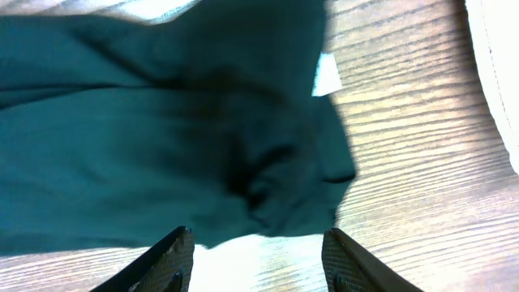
Where is the small white tag at (x=327, y=84) vertically relative to where my hand is pointing, in the wrist camera image in millimetres? Leave out the unit. Count up as positive. -> 34
quick check: the small white tag at (x=327, y=84) left or right of the tool tip -> right
Along the approach axis only, how far from the fingertips to the small white tag at (x=327, y=84) in millimetres? Leave out the unit. -> 107
